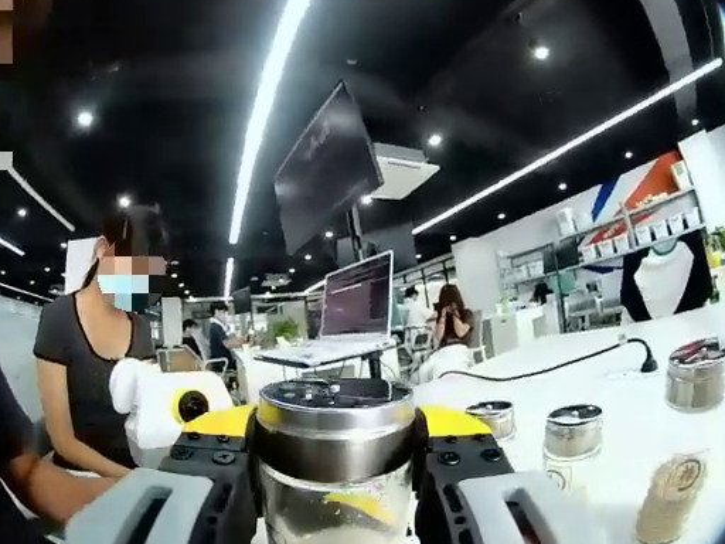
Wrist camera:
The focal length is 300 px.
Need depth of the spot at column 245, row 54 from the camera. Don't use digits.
six feet
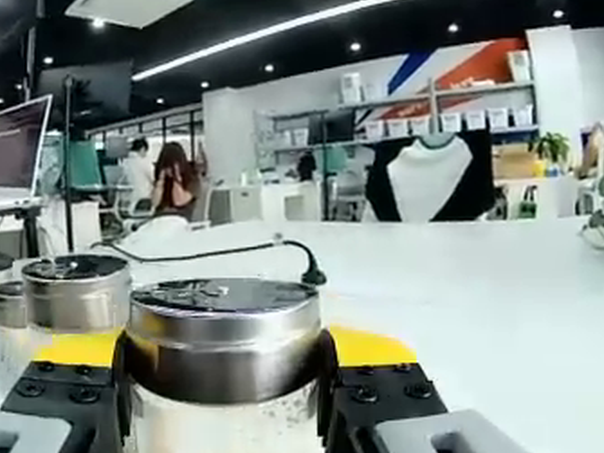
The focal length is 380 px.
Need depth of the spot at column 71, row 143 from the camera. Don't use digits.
six feet
